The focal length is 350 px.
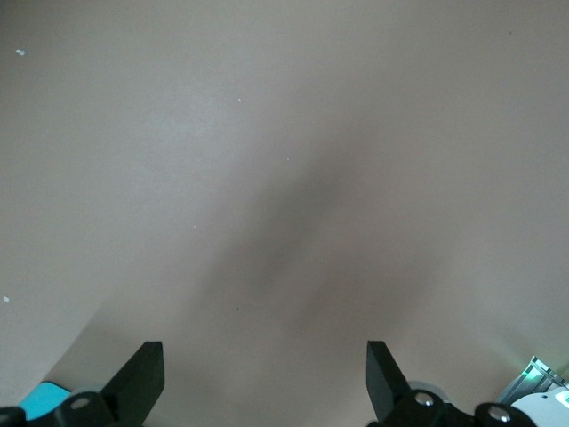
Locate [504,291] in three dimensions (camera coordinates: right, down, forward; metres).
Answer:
(0.341, 0.116, 0.536)

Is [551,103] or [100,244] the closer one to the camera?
[100,244]

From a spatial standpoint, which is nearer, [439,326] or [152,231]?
[152,231]

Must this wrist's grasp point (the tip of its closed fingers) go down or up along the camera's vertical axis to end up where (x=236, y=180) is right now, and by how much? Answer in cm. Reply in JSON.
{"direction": "up", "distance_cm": 10.9}

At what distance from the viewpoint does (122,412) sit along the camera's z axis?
0.375ft

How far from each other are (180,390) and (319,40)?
1.615 feet

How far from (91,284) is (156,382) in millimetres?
337

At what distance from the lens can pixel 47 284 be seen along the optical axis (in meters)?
0.41

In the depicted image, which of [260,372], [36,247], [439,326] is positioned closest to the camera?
[36,247]

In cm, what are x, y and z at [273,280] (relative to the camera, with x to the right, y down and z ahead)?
(-1.9, 8.5, 46.4)

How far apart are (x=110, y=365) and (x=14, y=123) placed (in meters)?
0.31

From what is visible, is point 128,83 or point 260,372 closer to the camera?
point 128,83

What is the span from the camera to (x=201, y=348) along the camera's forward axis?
0.46m

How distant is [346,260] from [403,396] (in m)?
0.37

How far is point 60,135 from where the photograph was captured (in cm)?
38.9

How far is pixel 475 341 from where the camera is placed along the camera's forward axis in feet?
1.78

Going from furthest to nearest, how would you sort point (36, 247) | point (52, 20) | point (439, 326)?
point (439, 326) > point (36, 247) > point (52, 20)

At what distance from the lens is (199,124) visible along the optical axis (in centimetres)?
41.3

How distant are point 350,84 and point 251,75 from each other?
12.6cm

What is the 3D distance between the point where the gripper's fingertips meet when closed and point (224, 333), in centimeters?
32.4

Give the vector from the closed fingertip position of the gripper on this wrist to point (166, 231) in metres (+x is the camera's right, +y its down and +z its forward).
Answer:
(-0.140, -0.044, 0.264)

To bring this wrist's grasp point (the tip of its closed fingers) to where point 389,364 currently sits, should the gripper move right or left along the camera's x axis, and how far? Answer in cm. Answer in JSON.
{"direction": "right", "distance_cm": 4.8}

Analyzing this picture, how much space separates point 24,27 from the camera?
365 millimetres

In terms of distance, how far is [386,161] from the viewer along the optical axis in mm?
463

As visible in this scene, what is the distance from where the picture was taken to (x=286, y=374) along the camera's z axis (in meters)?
0.49

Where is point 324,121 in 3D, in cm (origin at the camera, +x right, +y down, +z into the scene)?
(4.8, -12.2, 43.9)

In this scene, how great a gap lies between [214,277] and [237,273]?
30 millimetres
